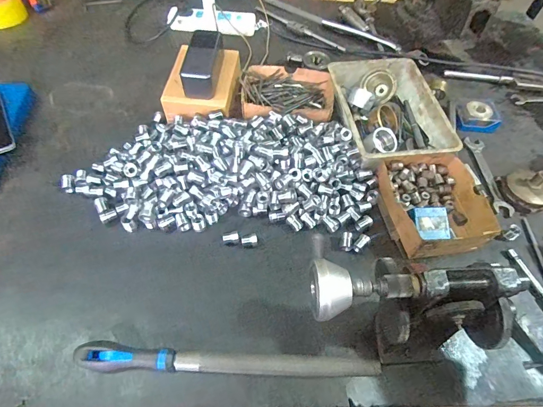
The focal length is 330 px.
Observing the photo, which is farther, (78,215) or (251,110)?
(251,110)

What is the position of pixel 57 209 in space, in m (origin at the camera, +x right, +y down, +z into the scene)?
(-0.332, 0.010, 0.517)

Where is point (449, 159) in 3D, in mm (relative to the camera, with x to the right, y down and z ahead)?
(297, -73, 550)

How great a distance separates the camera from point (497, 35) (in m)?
0.865

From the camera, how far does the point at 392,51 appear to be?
0.776 metres

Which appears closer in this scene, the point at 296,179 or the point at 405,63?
the point at 296,179

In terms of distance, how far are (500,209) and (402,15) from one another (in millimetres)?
590

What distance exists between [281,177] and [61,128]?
1.373 feet

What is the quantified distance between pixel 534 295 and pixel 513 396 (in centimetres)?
14.8

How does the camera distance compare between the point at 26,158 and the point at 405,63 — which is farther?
the point at 405,63

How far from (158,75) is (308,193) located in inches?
17.79

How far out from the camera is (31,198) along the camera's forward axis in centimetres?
52.5

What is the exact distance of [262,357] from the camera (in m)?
0.400

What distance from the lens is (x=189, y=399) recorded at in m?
0.378

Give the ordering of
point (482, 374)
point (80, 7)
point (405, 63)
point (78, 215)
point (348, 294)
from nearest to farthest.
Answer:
1. point (348, 294)
2. point (482, 374)
3. point (78, 215)
4. point (405, 63)
5. point (80, 7)

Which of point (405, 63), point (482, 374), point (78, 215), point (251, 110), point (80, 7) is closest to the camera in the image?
point (482, 374)

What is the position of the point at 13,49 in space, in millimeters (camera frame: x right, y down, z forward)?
(-575, -344, 749)

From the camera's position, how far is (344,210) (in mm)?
523

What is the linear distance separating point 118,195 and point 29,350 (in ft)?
0.768

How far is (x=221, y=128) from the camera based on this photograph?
54.8 cm

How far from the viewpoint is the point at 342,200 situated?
0.533 metres

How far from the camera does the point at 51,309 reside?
0.432 m

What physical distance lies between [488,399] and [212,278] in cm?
38.0
